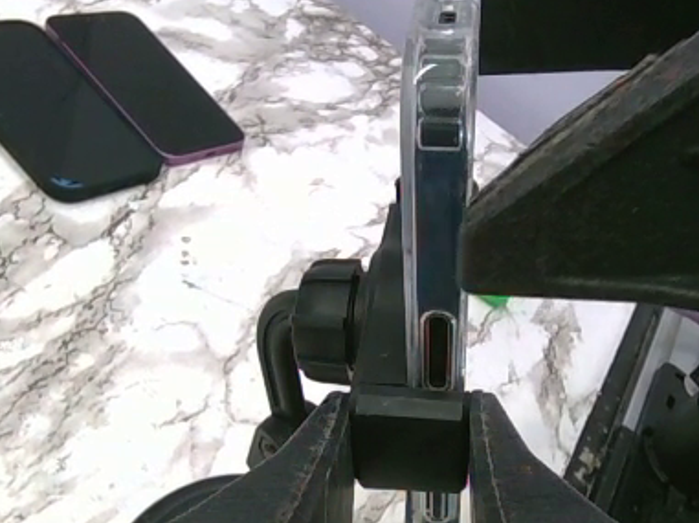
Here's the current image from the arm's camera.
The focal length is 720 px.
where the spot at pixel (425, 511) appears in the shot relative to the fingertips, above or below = Below.
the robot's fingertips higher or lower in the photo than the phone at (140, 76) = Lower.
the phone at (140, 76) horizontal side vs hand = Left.
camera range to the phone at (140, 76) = 50 centimetres.
